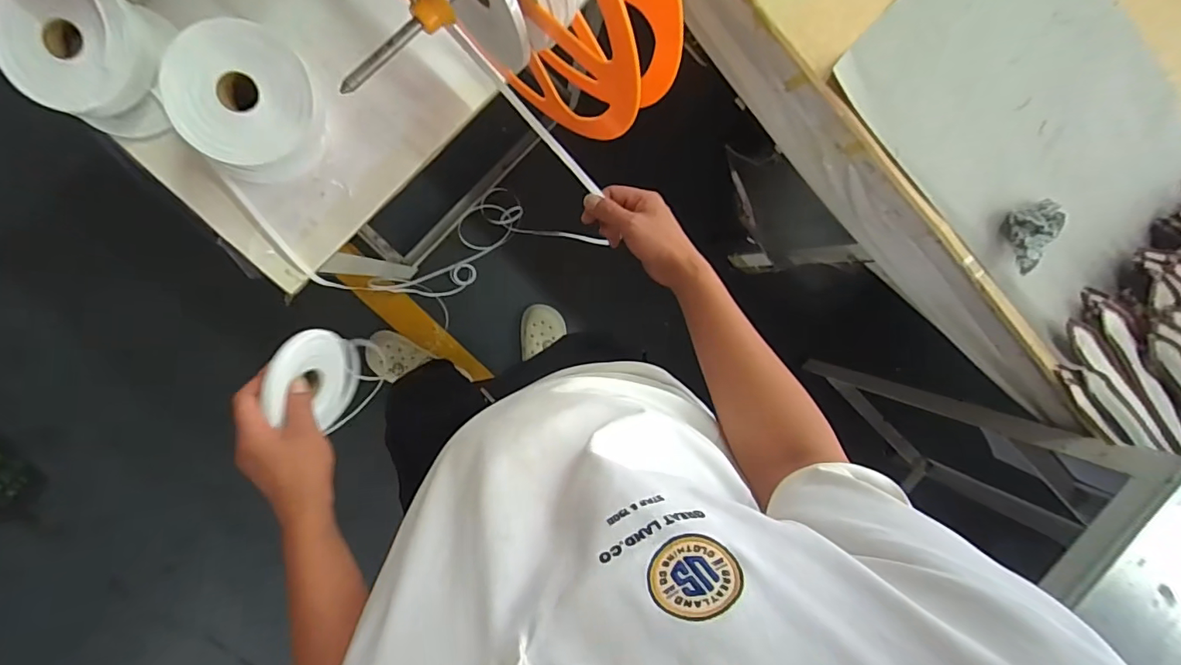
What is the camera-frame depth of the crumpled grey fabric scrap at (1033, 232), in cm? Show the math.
Edges: (1006, 242), (1065, 213)
Real size across the line of sight ≈ 8.4 cm
Size in pixels = √((1065 - 1006)² + (242 - 213)²) = 66 px
Focal length ≈ 510 px
Distance = focal length × real size / size in pixels = 510 × 8.4 / 66 = 64.9 cm
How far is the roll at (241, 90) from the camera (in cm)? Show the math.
Edges: (158, 97), (322, 97)
Real size across the line of sight ≈ 17.7 cm
Size in pixels = 322 - 158 = 164 px
Distance = focal length × real size / size in pixels = 510 × 17.7 / 164 = 55.0 cm
